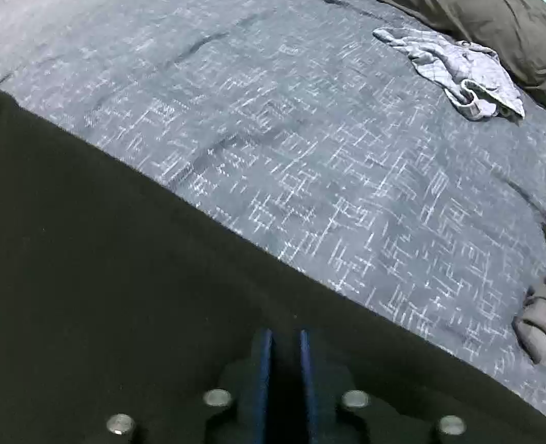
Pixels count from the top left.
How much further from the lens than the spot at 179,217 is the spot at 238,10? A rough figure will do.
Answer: Approx. 158 mm
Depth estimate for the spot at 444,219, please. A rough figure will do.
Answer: Approx. 181 mm
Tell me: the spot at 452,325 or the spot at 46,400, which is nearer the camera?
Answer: The spot at 46,400
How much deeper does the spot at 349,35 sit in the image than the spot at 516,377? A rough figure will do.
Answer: Approx. 184 mm
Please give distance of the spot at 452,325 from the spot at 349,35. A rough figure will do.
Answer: Approx. 319 mm
